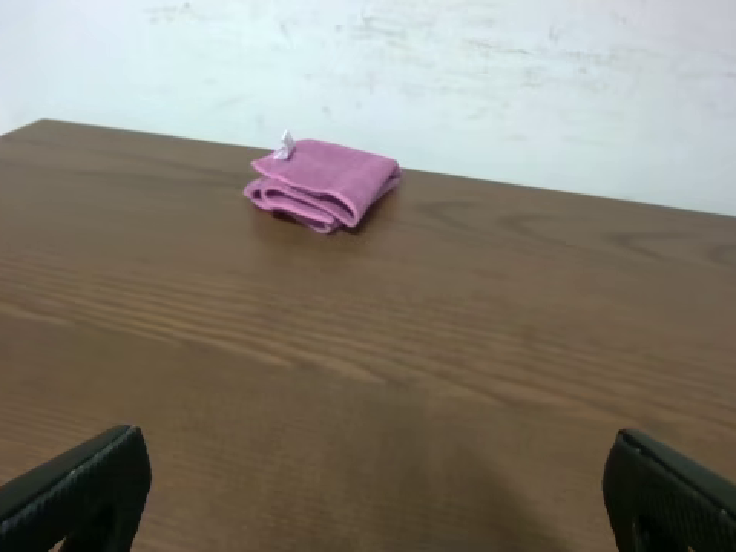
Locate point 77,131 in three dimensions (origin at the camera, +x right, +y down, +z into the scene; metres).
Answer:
(-0.380, -0.189, 0.649)

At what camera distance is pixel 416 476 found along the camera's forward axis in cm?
26.9

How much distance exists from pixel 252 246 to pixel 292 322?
113 mm

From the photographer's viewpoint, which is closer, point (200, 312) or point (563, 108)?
point (200, 312)

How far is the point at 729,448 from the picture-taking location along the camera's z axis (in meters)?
0.29

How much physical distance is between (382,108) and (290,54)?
0.13 m

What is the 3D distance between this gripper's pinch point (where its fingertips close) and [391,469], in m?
0.19

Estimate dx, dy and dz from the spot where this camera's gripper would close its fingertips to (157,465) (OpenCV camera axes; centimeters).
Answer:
(-11.3, 6.7, 17.0)

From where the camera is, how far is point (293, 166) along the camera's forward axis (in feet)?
1.59

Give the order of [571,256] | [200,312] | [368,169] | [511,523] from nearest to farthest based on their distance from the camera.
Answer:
1. [511,523]
2. [200,312]
3. [571,256]
4. [368,169]

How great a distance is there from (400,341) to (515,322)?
0.310 ft

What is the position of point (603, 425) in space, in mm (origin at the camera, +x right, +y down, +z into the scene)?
(146, 93, 305)

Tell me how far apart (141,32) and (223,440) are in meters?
0.58

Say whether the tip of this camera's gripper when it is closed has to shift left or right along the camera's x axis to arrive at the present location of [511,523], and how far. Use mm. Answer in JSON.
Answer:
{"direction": "right", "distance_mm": 73}

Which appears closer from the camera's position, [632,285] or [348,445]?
[348,445]

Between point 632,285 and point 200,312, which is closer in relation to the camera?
point 200,312

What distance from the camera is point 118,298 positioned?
14.88 inches

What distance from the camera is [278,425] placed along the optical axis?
29.1 centimetres

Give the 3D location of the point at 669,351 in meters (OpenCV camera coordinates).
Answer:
(0.224, 0.056, 0.365)

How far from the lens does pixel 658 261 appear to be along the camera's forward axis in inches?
18.61

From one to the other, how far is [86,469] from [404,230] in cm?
42.8

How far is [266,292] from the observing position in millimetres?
395

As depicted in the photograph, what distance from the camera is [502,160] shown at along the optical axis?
61.8 centimetres

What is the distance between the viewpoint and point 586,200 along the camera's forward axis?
1.900 feet

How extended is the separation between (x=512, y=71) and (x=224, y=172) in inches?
13.75

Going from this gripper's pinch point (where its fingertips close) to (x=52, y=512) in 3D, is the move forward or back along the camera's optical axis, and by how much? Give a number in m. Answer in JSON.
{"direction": "back", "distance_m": 0.026}

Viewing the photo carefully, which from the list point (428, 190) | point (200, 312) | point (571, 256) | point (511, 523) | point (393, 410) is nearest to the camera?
point (511, 523)
